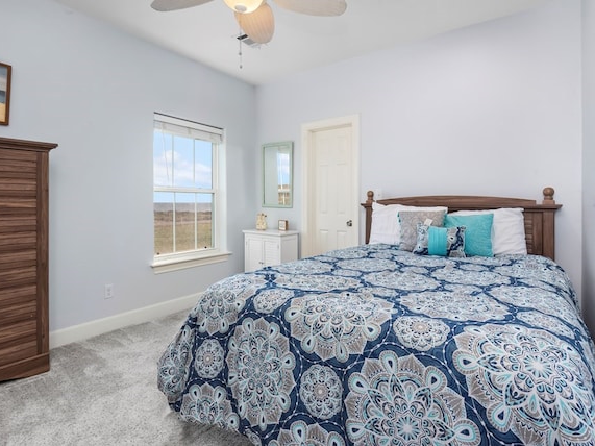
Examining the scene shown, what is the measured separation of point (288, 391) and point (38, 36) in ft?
10.2

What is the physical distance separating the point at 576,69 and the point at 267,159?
10.6ft

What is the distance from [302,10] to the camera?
2.10 meters

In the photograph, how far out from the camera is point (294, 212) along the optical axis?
4.25 meters

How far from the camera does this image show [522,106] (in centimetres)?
278

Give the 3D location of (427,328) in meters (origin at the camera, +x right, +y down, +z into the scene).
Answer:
(0.43, 0.35, 1.10)

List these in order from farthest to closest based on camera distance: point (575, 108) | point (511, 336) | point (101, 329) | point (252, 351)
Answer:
1. point (101, 329)
2. point (575, 108)
3. point (252, 351)
4. point (511, 336)

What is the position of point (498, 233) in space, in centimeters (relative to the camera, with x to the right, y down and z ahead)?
(156, 8, 257)

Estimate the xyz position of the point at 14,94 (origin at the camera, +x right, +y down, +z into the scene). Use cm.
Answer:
(-204, -93, 255)

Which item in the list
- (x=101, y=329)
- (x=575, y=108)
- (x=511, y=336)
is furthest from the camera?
(x=101, y=329)

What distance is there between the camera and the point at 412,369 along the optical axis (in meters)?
1.05

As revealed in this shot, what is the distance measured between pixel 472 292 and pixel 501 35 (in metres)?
2.56

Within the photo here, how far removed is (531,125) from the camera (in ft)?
9.02

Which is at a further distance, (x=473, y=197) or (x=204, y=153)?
(x=204, y=153)

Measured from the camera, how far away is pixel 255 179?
4.59 m

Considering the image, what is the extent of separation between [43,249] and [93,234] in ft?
2.11

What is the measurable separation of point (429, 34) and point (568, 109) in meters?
1.37

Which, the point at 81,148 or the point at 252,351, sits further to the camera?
the point at 81,148

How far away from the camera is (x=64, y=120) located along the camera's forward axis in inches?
110

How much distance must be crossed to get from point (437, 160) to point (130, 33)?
308 cm

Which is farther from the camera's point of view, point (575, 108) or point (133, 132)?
point (133, 132)

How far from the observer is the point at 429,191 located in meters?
3.25

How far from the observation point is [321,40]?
3.25 m
